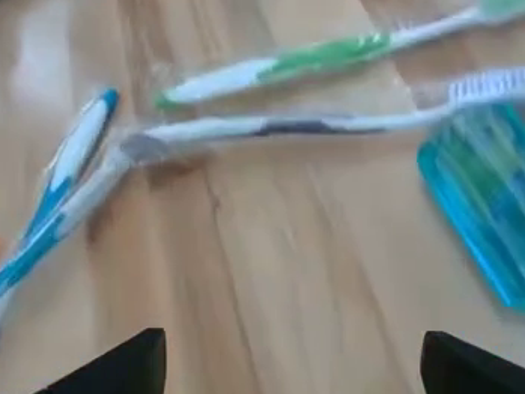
- With respect to the white toothbrush near column 324, row 122, does the green toothbrush near column 339, row 54 appear down or up in the frame?
- Up.
- Is the green toothbrush near column 339, row 54 placed to the right of the hand?
- Yes.
- Tell me: left or right, which way does the white toothbrush near column 324, row 122 have to move in this photo to be in line with the gripper?
- Left.
- To reach the white toothbrush near column 324, row 122, which vertical direction in the picture must the blue toothbrush near column 60, row 184 travel?
- Up.
- Which side should the blue toothbrush near column 60, row 184 be moved toward, right or left in this photo, to come in line with the gripper?
- Right.
